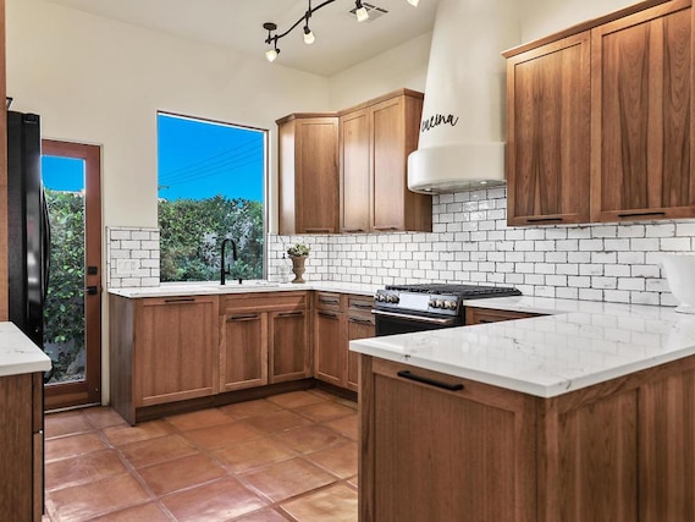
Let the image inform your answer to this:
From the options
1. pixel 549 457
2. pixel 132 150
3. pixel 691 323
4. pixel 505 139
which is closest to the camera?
pixel 549 457

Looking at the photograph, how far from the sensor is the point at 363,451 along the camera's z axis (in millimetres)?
1671

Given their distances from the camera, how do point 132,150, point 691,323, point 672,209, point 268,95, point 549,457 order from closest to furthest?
1. point 549,457
2. point 691,323
3. point 672,209
4. point 132,150
5. point 268,95

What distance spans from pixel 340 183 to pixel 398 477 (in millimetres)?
3481

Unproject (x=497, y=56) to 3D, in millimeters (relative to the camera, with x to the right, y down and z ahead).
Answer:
(991, -1346, 3507)

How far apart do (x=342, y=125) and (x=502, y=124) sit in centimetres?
170

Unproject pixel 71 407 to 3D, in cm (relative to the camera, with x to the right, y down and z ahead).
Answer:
(-211, 112, 403)

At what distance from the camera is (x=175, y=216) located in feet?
15.1

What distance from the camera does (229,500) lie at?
256cm

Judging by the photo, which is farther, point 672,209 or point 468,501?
point 672,209

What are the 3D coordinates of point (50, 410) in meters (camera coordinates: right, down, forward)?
(-2.22, 1.12, 3.95)

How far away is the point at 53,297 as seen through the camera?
398cm

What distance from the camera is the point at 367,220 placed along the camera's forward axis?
452cm

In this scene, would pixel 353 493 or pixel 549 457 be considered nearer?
pixel 549 457

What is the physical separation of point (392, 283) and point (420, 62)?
1.91 metres

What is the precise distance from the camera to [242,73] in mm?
4873

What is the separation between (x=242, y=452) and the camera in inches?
125

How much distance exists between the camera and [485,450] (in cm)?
133

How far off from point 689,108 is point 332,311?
2800 millimetres

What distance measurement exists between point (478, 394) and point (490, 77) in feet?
8.90

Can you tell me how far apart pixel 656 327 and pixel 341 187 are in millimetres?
3084

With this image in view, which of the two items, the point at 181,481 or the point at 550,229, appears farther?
the point at 550,229

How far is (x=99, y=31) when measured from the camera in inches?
162
